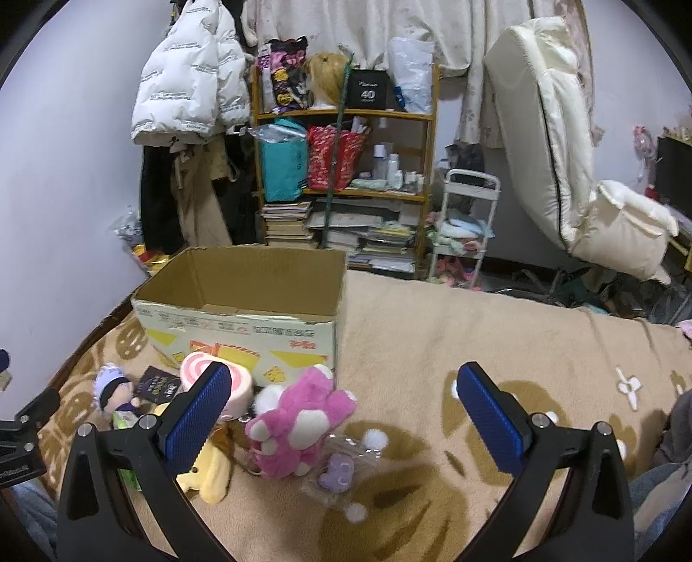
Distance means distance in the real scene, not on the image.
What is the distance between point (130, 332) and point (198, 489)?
33.1 cm

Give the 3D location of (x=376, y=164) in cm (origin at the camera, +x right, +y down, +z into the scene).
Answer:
(12.8, -49.6, 100.0)

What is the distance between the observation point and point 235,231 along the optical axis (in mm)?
1116

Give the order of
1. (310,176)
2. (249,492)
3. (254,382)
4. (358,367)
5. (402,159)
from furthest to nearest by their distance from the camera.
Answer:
1. (402,159)
2. (310,176)
3. (358,367)
4. (254,382)
5. (249,492)

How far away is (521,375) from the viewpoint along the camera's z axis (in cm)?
30.2

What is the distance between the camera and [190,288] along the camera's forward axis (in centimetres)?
36.5

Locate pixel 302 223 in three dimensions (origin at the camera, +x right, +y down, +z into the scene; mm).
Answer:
(-174, -260, 1065)

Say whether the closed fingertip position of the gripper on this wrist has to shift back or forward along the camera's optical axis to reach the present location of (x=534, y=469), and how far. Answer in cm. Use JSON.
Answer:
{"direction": "back", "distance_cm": 8.7}

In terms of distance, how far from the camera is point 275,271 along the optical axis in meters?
0.361

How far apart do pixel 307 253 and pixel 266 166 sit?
740 mm

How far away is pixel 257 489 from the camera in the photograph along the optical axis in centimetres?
19.3

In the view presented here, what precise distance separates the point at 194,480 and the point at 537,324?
54.8 cm

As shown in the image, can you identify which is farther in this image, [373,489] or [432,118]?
[432,118]

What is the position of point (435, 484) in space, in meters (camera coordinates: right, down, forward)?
(0.089, 0.194, 0.199)

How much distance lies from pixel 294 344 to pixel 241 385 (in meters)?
0.074

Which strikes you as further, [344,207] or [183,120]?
[344,207]

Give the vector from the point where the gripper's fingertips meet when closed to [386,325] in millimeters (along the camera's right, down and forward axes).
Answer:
(61, 21, 261)

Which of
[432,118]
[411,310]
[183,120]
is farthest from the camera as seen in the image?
[432,118]

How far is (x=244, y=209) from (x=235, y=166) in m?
0.202

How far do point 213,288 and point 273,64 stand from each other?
0.851m

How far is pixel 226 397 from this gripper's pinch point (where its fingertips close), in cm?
6.1

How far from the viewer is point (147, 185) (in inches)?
29.65

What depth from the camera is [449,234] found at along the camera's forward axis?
0.884 m

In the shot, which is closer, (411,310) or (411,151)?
(411,310)

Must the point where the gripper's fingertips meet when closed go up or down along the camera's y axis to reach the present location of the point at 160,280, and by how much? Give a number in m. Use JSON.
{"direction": "up", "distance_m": 0.045}

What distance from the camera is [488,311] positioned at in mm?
423

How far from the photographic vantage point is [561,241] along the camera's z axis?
0.586m
